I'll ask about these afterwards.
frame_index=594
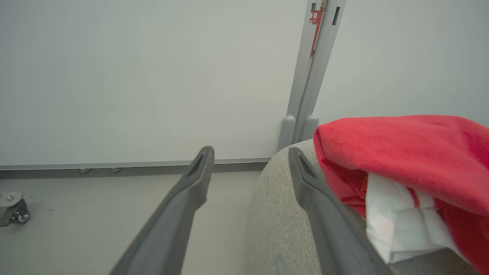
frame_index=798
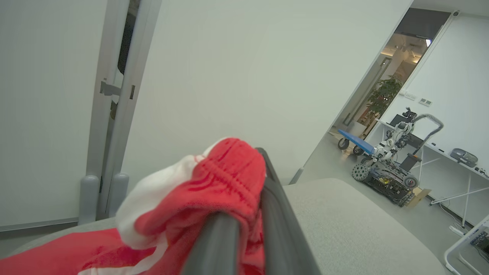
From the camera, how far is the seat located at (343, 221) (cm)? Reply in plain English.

That's 53cm.

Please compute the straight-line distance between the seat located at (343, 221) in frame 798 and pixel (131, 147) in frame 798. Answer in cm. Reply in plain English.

Looks like 61cm.

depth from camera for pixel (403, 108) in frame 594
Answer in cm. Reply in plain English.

Maybe 51cm.

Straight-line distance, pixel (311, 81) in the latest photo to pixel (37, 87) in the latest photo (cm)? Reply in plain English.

Looks like 73cm.

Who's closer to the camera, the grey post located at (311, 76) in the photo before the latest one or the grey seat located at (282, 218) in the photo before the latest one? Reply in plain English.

The grey seat, it seems.

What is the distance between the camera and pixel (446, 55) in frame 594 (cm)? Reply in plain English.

The depth is 43cm.

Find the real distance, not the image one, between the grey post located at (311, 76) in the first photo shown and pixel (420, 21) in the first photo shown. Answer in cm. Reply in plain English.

It's about 26cm.

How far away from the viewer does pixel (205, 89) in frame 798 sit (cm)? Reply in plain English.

49cm, roughly.

